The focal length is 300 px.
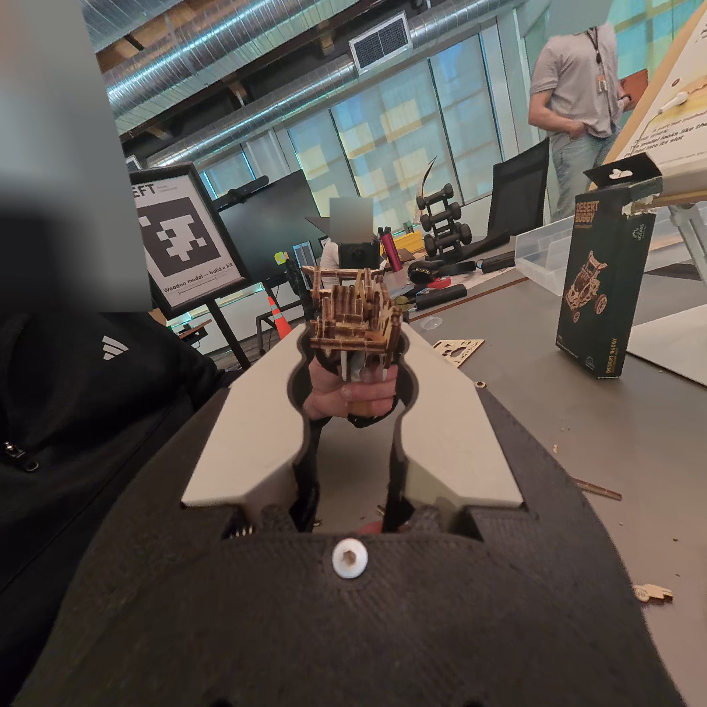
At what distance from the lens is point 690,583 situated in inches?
6.20

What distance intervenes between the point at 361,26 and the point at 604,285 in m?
5.377

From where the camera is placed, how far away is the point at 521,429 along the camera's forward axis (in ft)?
0.260

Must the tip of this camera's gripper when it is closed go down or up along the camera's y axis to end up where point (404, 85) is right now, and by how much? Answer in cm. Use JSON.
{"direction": "up", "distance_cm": 392.4}

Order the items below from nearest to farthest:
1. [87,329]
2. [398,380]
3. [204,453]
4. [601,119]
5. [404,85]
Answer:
[204,453] < [398,380] < [87,329] < [601,119] < [404,85]

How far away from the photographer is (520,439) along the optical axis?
0.076m

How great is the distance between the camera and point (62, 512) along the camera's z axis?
206 mm

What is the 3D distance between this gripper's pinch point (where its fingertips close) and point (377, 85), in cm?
578.6

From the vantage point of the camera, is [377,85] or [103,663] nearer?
[103,663]

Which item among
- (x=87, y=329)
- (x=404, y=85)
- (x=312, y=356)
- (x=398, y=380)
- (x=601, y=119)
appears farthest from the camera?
(x=404, y=85)

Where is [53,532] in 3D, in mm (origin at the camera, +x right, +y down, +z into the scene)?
(-202, 121, 200)

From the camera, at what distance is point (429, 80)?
4.331 metres

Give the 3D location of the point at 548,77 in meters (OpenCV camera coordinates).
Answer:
(1.215, -1.725, 1.852)

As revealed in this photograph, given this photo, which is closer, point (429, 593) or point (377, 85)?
point (429, 593)

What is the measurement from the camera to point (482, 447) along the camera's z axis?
7.4 centimetres

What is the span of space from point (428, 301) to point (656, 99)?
0.498 meters

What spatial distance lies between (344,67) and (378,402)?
4.946 meters

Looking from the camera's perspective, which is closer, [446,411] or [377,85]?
[446,411]

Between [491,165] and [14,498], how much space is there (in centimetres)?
601.8

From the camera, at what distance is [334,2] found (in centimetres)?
257.7

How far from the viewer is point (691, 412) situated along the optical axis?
24.5 cm

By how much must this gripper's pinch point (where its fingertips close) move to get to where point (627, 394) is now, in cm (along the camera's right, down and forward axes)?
(26.4, 5.4, 13.4)

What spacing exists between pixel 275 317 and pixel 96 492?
12.202 feet

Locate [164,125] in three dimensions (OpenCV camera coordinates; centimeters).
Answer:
(-259.0, -311.9, 406.2)

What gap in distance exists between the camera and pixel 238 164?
4784 mm

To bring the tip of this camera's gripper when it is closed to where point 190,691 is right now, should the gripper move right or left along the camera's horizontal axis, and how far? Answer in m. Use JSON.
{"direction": "left", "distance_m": 0.021}

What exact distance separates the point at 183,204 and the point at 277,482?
86.0cm
